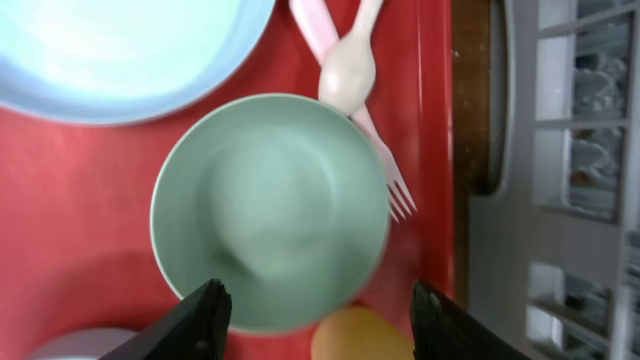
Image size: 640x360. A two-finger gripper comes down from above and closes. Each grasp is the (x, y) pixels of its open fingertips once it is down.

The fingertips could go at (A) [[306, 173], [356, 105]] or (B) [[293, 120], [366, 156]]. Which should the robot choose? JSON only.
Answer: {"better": "A", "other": "finger_hits_object"}

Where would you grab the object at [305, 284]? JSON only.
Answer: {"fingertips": [[298, 241], [368, 285]]}

